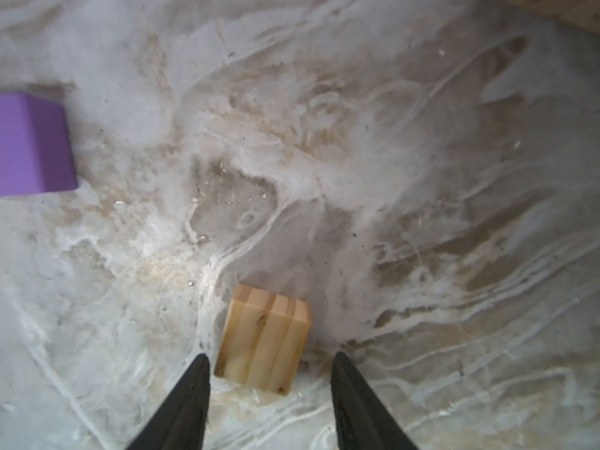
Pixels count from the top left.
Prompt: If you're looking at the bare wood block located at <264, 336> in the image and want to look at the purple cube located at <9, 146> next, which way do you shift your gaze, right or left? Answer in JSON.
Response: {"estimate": "left"}

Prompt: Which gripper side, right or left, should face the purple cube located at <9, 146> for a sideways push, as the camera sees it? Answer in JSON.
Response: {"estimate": "left"}

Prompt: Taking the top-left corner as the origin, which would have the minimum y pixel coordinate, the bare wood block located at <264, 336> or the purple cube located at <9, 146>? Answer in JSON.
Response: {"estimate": "the purple cube"}

